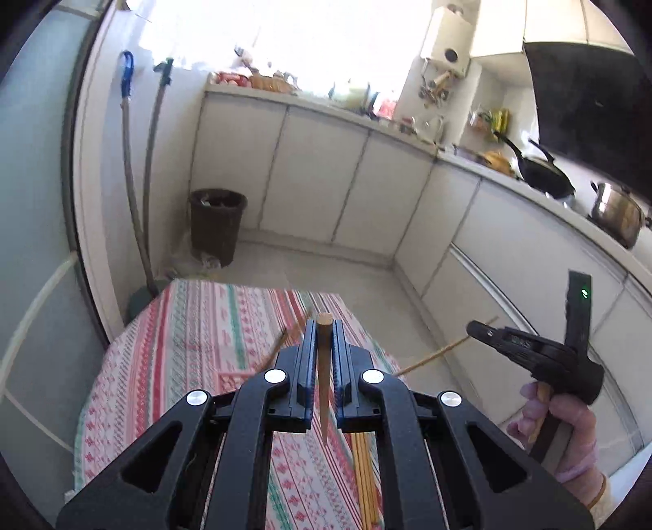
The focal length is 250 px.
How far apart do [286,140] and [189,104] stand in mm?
477

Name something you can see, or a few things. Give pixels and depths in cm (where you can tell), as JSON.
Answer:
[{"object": "steel pot", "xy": [615, 212]}, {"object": "wok", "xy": [542, 173]}, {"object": "brown wooden chopstick", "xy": [324, 391]}, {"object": "striped tablecloth", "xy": [196, 326], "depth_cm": 45.2}]

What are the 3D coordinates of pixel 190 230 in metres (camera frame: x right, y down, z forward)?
(-0.594, -0.154, 0.979)

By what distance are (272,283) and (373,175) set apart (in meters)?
0.716

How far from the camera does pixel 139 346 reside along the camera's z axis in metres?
0.362

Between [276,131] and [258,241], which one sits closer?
[276,131]

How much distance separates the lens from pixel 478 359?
2.483ft

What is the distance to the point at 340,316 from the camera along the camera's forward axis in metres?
0.622

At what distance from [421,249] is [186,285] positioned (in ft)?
3.584

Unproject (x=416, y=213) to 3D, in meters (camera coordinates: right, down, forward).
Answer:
(0.505, -0.294, 1.319)

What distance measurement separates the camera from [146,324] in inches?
16.27

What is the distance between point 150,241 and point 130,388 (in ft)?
2.047

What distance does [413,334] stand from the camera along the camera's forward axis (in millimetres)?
1071

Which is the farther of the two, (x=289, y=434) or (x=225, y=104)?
(x=225, y=104)

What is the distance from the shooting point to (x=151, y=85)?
423mm

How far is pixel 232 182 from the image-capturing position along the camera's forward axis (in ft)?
3.625

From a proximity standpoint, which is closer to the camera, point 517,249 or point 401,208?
point 517,249

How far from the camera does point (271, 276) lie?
1129 mm
